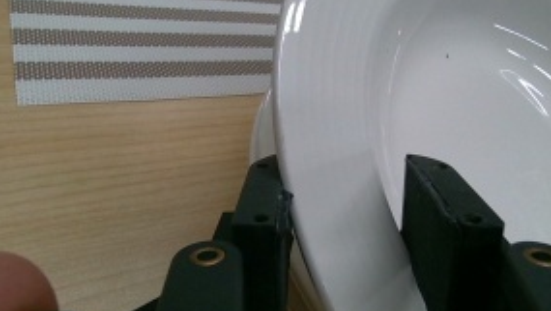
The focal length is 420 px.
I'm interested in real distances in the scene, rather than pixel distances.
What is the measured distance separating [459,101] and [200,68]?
126 mm

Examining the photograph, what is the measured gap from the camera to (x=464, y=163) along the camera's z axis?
151 millimetres

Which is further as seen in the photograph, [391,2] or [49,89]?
[49,89]

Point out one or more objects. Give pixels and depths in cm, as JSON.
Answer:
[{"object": "plate", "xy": [521, 128], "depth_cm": 16.7}, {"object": "placemat", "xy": [142, 22], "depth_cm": 22.7}]

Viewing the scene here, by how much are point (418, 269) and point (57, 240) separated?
11.9 centimetres

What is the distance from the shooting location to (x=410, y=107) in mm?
149

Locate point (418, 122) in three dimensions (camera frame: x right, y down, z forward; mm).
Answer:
(52, -12, 148)

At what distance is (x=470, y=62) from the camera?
16.9 cm

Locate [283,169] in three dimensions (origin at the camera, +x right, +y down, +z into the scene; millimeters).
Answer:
(2, 3, 87)

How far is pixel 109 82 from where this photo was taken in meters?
0.20

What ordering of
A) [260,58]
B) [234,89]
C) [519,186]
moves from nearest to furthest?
[519,186] < [234,89] < [260,58]

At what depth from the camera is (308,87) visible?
0.10 metres

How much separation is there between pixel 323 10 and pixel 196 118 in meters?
0.11

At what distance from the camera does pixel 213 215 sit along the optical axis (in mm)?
167

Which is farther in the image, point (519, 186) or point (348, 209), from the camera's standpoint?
point (519, 186)

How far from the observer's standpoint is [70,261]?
0.465ft

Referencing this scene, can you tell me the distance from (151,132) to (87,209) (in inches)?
1.73

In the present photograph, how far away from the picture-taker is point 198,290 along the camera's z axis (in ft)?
0.20
